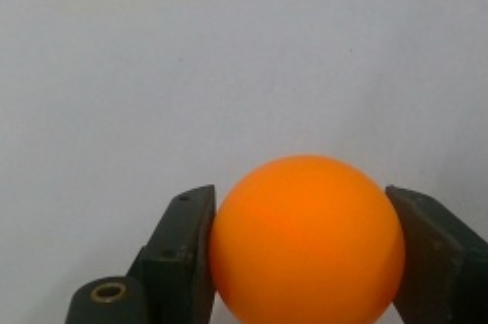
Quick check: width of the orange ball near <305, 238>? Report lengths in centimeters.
3.4 cm wide.

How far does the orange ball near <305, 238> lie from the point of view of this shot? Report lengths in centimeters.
Close to 6.8 cm.

